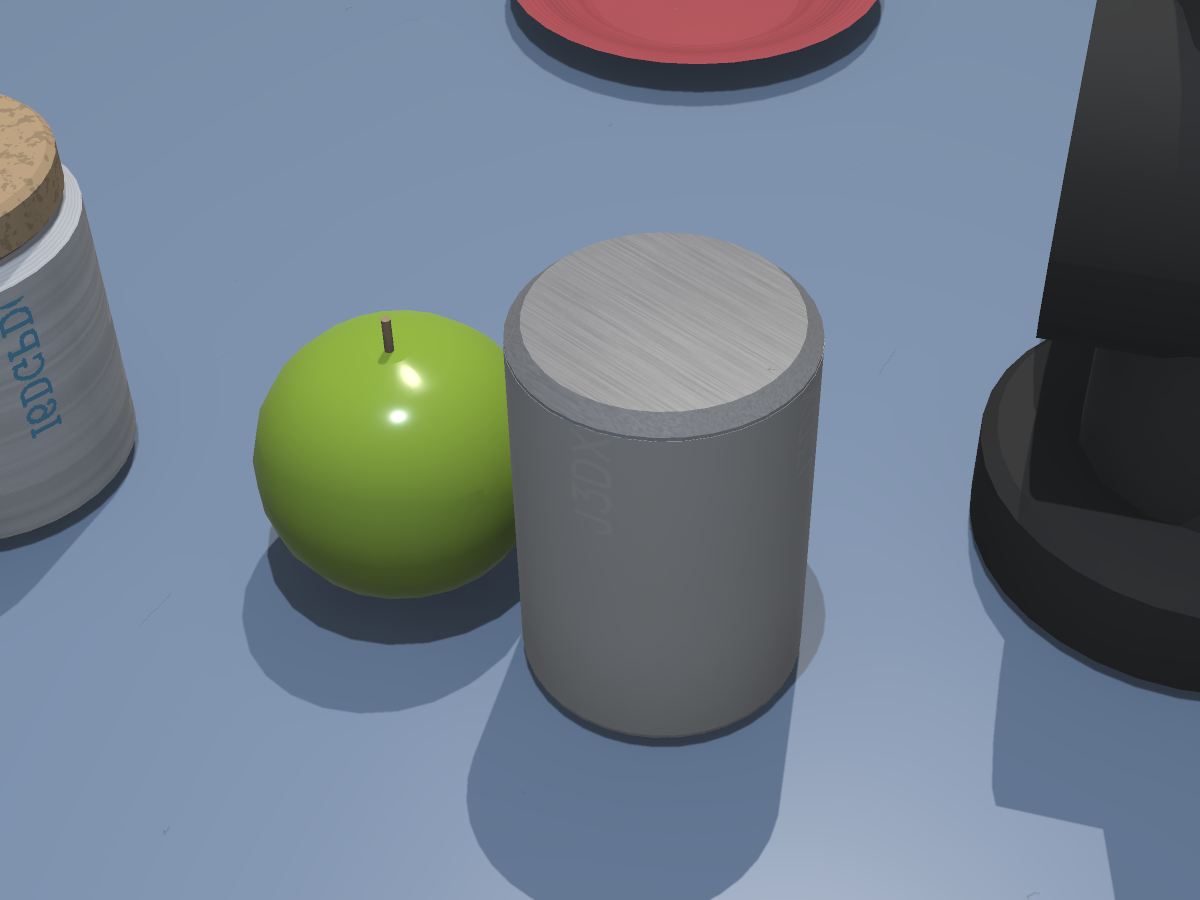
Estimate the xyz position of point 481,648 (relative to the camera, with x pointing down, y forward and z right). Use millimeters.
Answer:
(53, 504, -32)

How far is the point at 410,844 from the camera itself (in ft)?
1.50

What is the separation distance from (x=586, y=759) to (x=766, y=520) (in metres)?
0.09

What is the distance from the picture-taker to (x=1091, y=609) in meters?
0.48

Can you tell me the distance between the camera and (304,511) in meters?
0.48

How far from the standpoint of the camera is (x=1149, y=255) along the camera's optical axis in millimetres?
420

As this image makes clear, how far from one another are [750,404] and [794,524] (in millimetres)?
48

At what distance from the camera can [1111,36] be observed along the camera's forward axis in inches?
16.43

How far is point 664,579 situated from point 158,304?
0.25 meters

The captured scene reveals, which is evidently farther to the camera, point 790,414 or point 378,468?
point 378,468

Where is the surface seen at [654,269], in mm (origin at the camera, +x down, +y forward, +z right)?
(-43, 445, 13)

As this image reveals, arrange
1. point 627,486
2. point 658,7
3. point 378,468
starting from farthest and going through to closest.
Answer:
point 658,7, point 378,468, point 627,486

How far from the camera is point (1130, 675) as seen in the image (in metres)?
0.49

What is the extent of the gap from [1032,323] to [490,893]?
0.882ft

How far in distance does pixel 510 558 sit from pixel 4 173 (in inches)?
6.68

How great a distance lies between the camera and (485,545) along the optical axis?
0.49 meters

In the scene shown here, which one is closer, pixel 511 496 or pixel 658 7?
pixel 511 496

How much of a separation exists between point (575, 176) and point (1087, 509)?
0.823ft

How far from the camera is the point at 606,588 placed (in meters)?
0.44

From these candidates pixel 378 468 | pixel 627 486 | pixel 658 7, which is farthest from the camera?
pixel 658 7

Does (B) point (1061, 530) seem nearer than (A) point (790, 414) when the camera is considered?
No

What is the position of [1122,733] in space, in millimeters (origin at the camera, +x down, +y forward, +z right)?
(72, 479, 133)

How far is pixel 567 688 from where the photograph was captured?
47.7 centimetres
